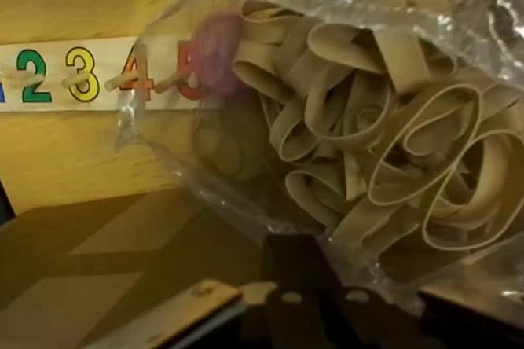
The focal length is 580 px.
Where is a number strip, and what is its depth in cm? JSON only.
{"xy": [57, 65], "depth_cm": 45.5}
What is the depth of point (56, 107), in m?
0.47
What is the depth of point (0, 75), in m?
0.48
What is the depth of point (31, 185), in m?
0.52
